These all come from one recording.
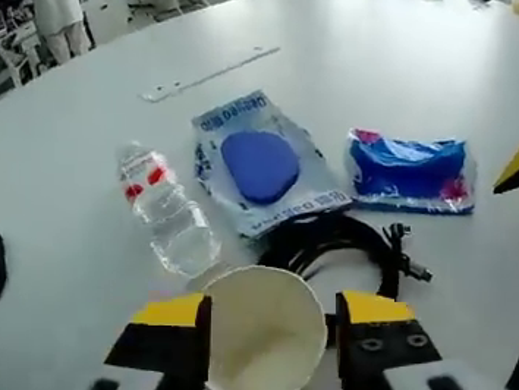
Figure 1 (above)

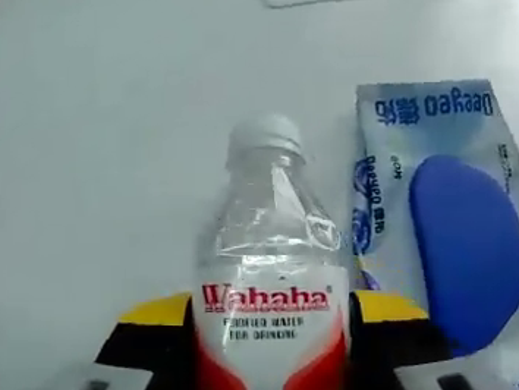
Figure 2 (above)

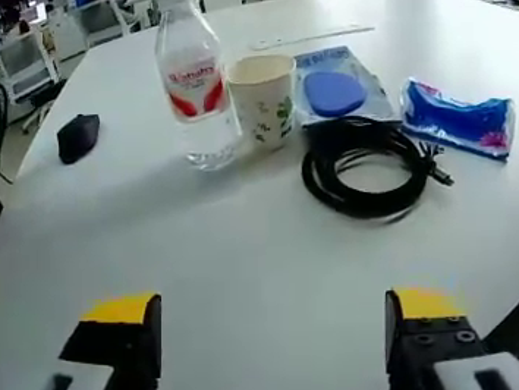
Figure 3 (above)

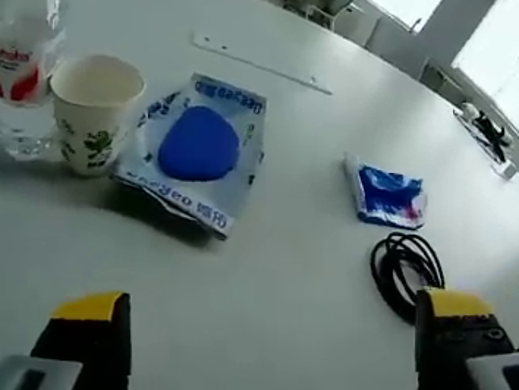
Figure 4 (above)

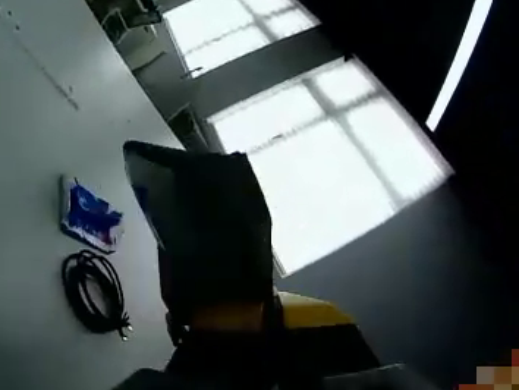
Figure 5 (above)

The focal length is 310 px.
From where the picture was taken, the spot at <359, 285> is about 2.257 meters away.
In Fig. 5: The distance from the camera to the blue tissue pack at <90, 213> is 0.432 meters.
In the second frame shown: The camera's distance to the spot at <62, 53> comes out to 0.234 meters.
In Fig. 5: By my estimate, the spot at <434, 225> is 2.322 meters from the camera.
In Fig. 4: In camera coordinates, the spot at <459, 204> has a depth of 0.546 meters.
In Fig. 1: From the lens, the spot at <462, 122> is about 0.355 meters away.
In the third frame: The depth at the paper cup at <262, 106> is 0.268 meters.
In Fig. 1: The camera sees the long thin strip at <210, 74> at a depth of 0.533 meters.
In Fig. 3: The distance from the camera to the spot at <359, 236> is 0.221 meters.
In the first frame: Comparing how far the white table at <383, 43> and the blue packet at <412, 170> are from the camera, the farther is the white table.
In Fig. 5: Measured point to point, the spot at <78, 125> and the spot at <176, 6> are 4.544 meters apart.
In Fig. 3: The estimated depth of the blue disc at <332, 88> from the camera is 0.370 meters.
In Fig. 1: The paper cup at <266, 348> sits 0.168 meters from the camera.
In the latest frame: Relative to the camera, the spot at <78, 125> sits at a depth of 0.543 meters.
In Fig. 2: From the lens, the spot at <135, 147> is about 0.181 meters away.
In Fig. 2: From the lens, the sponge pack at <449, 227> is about 0.139 meters away.
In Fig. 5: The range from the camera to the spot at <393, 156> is 2.670 meters.
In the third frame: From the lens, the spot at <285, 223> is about 0.242 meters away.
